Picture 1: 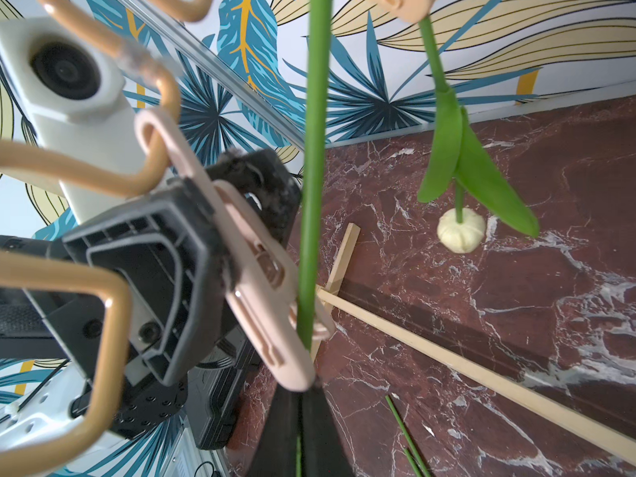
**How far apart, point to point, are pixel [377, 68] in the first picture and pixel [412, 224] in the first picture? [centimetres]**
25.5

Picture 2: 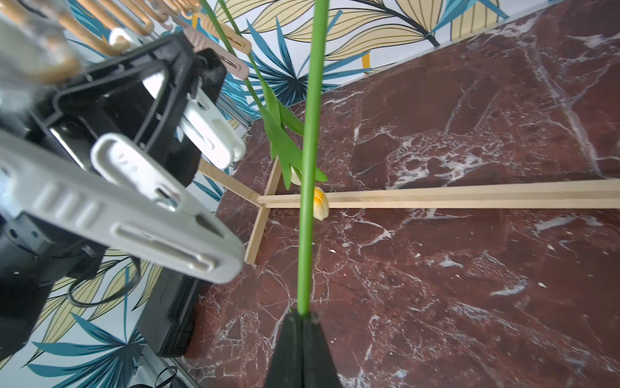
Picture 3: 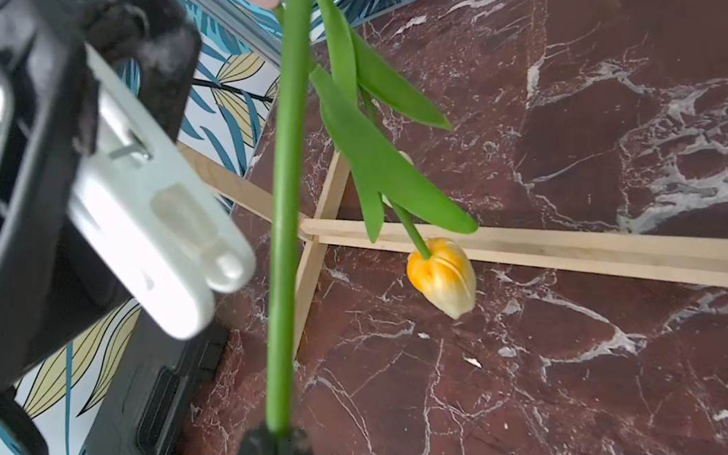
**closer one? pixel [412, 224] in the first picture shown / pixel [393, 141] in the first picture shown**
pixel [412, 224] in the first picture shown

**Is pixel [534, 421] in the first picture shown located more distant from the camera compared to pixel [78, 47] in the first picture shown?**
Yes

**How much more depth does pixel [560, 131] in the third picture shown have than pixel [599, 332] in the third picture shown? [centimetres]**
7.3

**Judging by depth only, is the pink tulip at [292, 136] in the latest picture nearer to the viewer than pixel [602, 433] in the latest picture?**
Yes

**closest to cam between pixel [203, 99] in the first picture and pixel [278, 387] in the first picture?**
pixel [278, 387] in the first picture

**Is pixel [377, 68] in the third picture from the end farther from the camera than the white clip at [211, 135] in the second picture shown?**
Yes

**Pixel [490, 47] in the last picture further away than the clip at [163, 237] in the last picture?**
Yes

